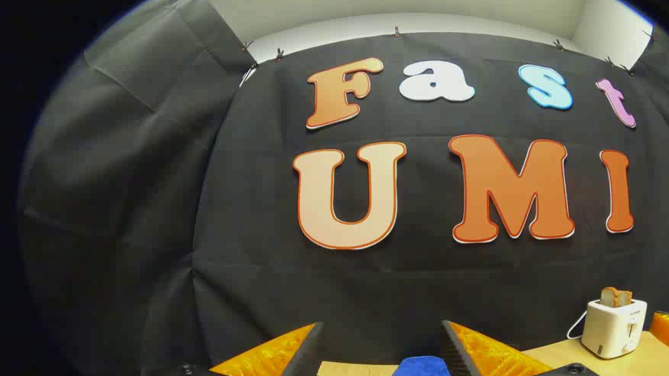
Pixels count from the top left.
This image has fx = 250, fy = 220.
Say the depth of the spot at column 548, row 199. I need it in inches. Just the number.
17.4
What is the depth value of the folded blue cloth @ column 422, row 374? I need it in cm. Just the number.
35.7
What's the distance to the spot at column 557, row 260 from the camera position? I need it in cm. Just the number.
40.0
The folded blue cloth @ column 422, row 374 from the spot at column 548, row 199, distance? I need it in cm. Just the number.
58.0
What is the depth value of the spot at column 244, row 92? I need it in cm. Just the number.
89.6
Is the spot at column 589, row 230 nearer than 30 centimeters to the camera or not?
No.
